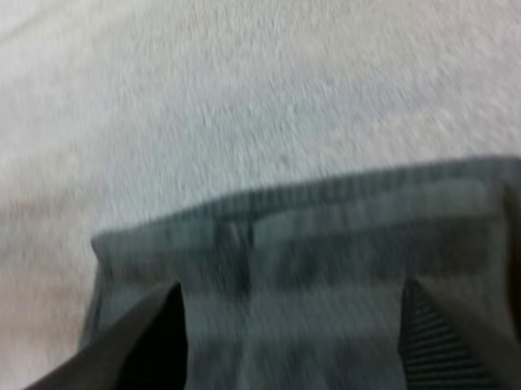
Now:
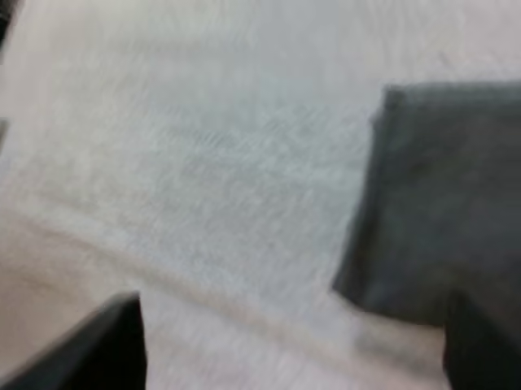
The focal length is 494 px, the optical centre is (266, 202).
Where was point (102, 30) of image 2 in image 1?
out of view
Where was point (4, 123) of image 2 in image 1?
out of view
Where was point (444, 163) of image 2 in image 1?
[302, 275]
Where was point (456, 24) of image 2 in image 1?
[280, 121]
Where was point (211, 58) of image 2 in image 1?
[66, 211]
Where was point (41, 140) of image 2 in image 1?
out of view
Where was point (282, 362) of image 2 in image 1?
out of view
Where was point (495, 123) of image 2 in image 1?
[341, 218]
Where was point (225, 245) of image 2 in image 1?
out of view
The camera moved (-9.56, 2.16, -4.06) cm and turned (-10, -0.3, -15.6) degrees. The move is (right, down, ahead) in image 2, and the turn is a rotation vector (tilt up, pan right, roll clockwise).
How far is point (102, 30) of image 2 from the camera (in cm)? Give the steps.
Same point in image 1: out of view, so can't triangulate
Depth ≈ 50.9 cm
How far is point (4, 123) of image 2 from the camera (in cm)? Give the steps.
Same point in image 1: out of view, so can't triangulate
Depth ≈ 56.2 cm
